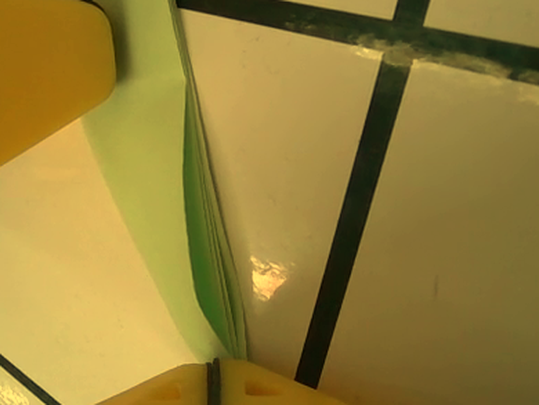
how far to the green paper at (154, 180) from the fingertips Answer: around 1.5 in
